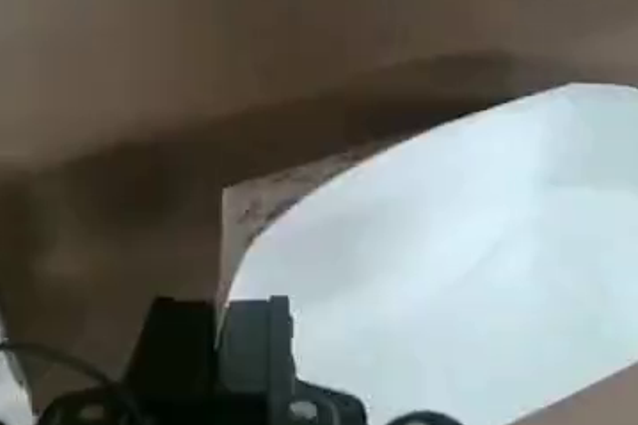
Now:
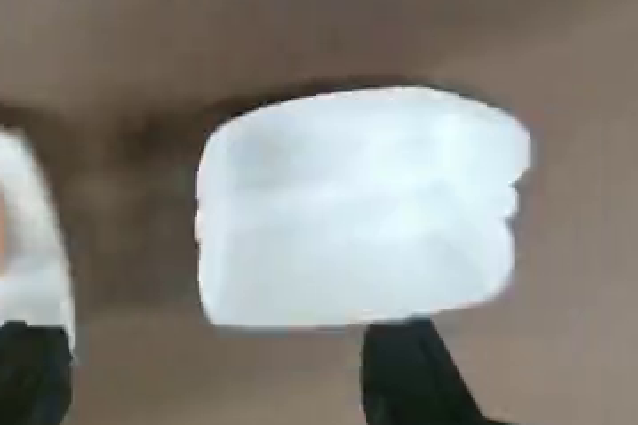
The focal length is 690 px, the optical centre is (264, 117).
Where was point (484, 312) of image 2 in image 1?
[611, 379]
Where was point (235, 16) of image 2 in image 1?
[250, 6]
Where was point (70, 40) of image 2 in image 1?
[6, 57]
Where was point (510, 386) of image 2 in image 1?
out of view
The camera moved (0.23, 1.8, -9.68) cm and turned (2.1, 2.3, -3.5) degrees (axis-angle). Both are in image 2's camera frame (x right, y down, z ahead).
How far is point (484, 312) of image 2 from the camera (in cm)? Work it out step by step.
Same point in image 1: (611, 379)
Lens distortion: small
With the camera's turn undone = (611, 379) rotated by (-2.1, -2.3, 3.5) degrees = (565, 423)
Disparity in y = 423 - 312 = 111 px
Pixels from centre = 423 - 117 = 306 px
Depth = (focal length × move down - pixels from centre × move ahead) / disparity = (690 × 1.8 - 306 × (-9.68)) / 111 = (1242 - (-2962.08)) / 111 = 4204.08 / 111 = 37.9 cm
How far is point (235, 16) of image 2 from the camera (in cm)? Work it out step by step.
Same point in image 1: (250, 6)
Lens distortion: small
With the camera's turn undone = (250, 6) rotated by (-2.1, -2.3, 3.5) degrees = (228, 30)
Disparity in y = 30 - 16 = 14 px
Pixels from centre = 30 - 117 = -87 px
Depth = (focal length × move down - pixels from centre × move ahead) / disparity = (690 × 1.8 - (-87) × (-9.68)) / 14 = (1242 - 842.16) / 14 = 399.84 / 14 = 28.6 cm
